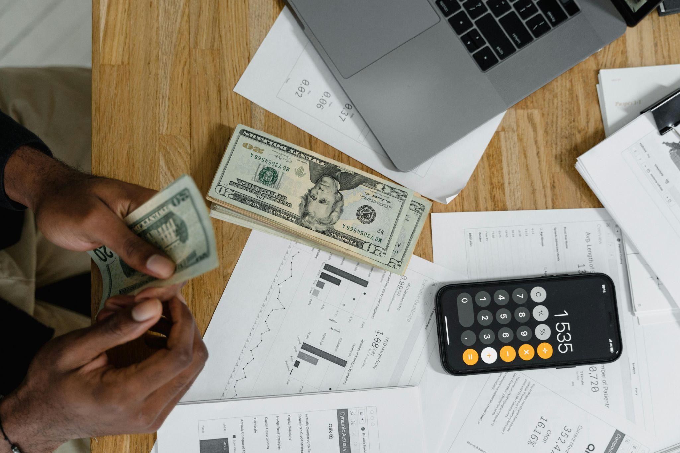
1. Quick check: width of the twenty dollar bill at pixel column 168, row 234, in inches?
2.2 in
2. For a two-finger grasp, how wide is the smartphone, in inches?
3.0 in
3. distance the smartphone at pixel column 528, row 324 and the laptop key at pixel column 495, row 36
Measure in inches.
9.5 in
4. Compute the depth of the white paper sheet at pixel column 338, row 117 in camera coordinates. Measure in inches.
20.4 in
5. Need to know how long the smartphone is before moving on. Measure in inches.
5.9 in
6. Estimate the physical length of the laptop key at pixel column 495, row 36 from the picture. Measure in inches.
1.6 in
7. Looking at this photo, what's the depth of the laptop key at pixel column 495, row 36, in inches?
19.6 in
8. Looking at this photo, is the smartphone or the twenty dollar bill at pixel column 168, row 234 farther from where the picture was taken?
the smartphone
